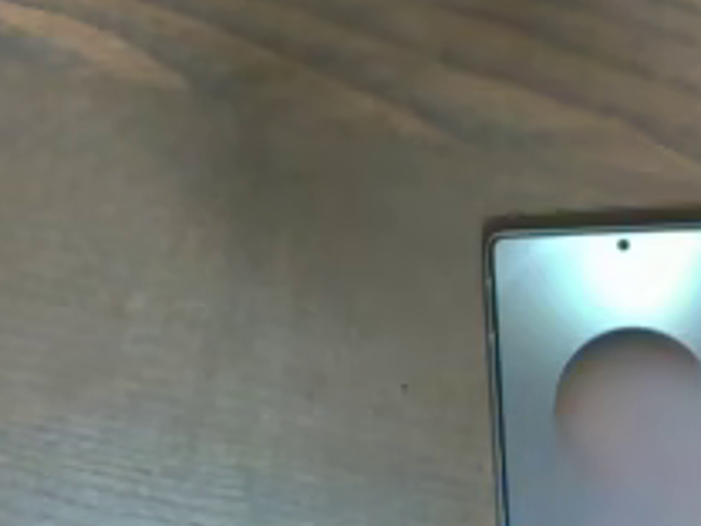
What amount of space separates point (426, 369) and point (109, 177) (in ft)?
0.345

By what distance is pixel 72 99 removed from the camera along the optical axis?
31.4 centimetres

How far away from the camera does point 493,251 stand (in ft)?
1.006

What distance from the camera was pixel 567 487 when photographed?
29.9 cm

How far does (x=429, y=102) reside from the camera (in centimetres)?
32.0

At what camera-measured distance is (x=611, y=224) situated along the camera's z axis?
0.318 meters

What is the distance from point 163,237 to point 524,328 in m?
0.104

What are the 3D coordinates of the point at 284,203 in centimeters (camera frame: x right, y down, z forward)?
(-1.9, -1.7, 31.4)

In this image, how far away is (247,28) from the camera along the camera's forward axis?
1.049ft

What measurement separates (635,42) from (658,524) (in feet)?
0.456

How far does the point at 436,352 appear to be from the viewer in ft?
1.019

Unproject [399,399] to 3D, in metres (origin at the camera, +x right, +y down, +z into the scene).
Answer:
(0.013, 0.038, 0.308)

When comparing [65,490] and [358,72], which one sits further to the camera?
[358,72]

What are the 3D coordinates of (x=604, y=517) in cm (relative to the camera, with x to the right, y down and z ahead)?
(6.9, 6.9, 29.9)

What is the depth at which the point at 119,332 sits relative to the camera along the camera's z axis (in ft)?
1.003

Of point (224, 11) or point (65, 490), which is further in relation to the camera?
point (224, 11)

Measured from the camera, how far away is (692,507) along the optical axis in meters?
0.300

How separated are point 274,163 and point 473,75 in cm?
6.4

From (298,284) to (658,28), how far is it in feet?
0.432

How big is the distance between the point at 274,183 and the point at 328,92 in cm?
3.1
